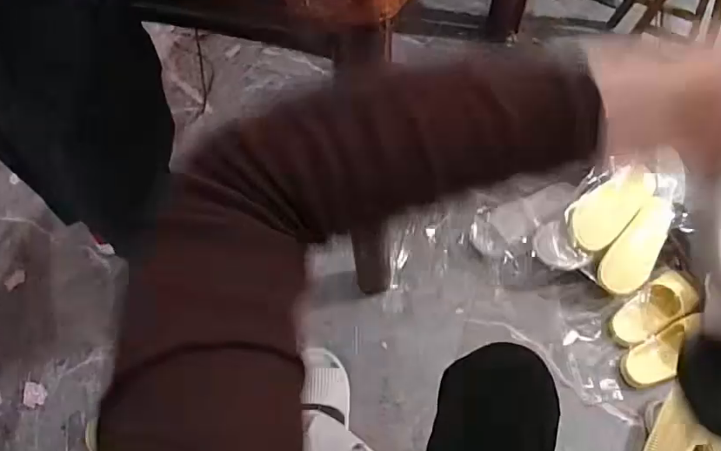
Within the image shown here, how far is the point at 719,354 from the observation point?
34.3 centimetres

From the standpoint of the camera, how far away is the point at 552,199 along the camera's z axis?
44.26 inches

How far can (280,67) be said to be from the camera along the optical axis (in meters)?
1.732

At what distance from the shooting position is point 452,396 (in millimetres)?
563

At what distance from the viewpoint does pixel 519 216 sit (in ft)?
3.651

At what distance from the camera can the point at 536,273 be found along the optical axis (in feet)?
3.548

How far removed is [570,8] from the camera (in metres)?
1.738

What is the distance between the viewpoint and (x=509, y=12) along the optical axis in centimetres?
150.4

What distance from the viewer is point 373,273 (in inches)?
42.80
